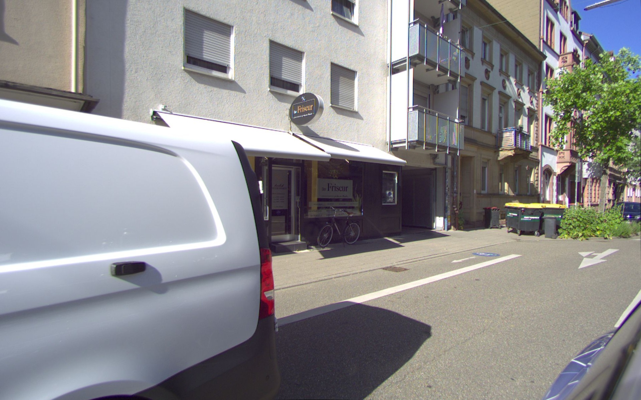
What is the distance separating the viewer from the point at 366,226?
446 inches

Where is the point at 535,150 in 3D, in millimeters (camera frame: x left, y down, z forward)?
(-14653, -2919, 22188)

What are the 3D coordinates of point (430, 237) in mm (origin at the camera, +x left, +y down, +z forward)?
(-4208, 1473, 12251)

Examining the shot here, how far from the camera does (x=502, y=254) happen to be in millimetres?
9349

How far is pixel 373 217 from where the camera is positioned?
462 inches

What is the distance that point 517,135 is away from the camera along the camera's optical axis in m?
17.5

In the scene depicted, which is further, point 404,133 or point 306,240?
point 404,133

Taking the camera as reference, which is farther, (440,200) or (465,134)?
(440,200)

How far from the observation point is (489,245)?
36.7ft

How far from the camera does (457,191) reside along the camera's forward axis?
1529 centimetres

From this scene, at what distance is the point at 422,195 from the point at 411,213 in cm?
105

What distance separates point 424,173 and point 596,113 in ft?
23.9

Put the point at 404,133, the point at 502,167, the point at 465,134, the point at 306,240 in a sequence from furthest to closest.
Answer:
the point at 502,167 → the point at 465,134 → the point at 404,133 → the point at 306,240

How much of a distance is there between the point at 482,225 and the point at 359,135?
377 inches

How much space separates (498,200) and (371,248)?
12.2 metres

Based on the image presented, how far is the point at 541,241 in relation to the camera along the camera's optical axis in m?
12.1

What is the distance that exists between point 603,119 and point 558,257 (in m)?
9.41

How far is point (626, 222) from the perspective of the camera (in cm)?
1409

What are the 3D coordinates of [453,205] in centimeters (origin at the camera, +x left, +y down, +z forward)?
(-629, 43, 1520)

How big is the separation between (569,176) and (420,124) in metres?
23.9

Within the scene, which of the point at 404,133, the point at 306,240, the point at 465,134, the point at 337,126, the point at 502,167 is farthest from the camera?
the point at 502,167

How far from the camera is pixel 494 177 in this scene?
1800 cm
